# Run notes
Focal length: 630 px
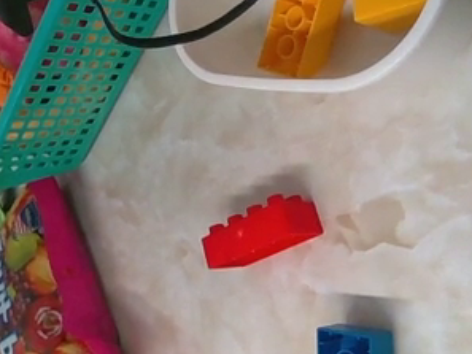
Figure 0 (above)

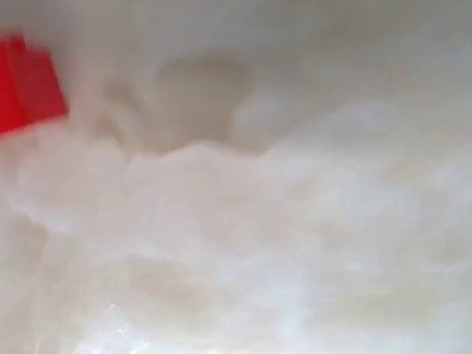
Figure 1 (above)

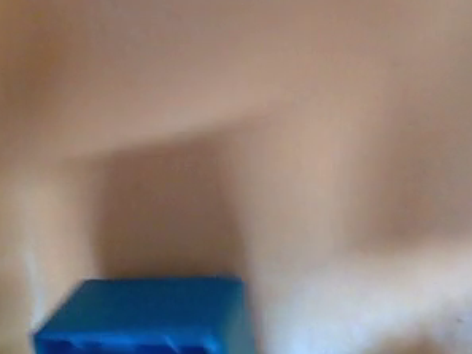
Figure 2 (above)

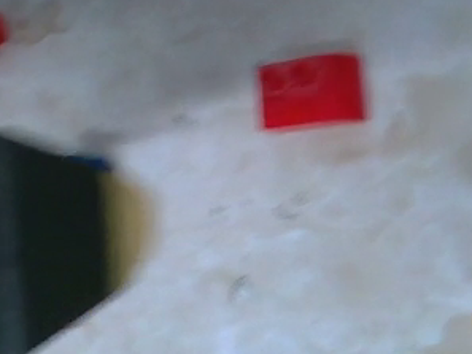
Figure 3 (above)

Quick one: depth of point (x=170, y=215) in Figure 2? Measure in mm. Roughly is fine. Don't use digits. one hundred thirteen millimetres
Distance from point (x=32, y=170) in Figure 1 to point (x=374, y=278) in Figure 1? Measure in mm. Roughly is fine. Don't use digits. ninety-eight millimetres
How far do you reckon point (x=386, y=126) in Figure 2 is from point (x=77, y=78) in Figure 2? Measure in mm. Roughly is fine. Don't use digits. fifty-three millimetres
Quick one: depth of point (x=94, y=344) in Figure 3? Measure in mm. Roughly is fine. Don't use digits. three hundred sixty-four millimetres
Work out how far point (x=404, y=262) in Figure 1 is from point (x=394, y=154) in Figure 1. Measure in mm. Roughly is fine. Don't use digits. twenty-nine millimetres
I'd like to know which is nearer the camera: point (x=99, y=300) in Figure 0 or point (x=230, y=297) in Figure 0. point (x=230, y=297) in Figure 0
